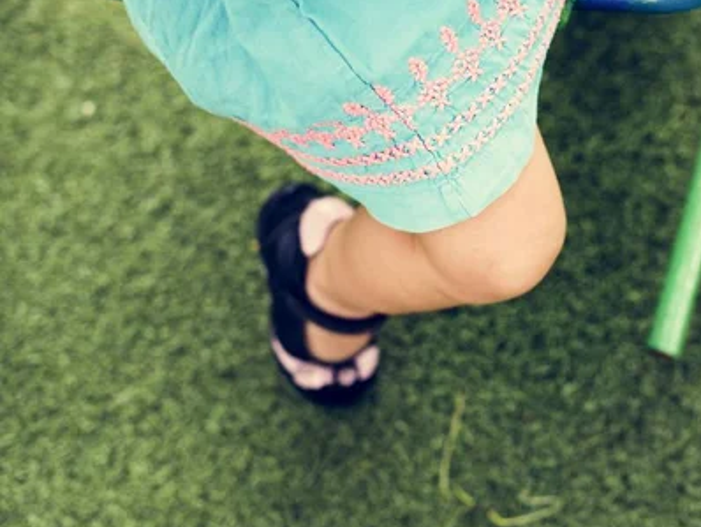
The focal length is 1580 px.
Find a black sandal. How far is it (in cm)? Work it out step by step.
Pixel: (293, 305)
Edges: (286, 185), (333, 404)
Apparent size = √((333 - 286)² + (404 - 185)²) = 224 px
Real size ≈ 14.5 cm
Distance from the camera = focal length × real size / apparent size = 1580 × 14.5 / 224 = 102.3 cm
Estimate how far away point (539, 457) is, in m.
1.042
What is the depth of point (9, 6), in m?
1.111
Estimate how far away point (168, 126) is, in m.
1.090
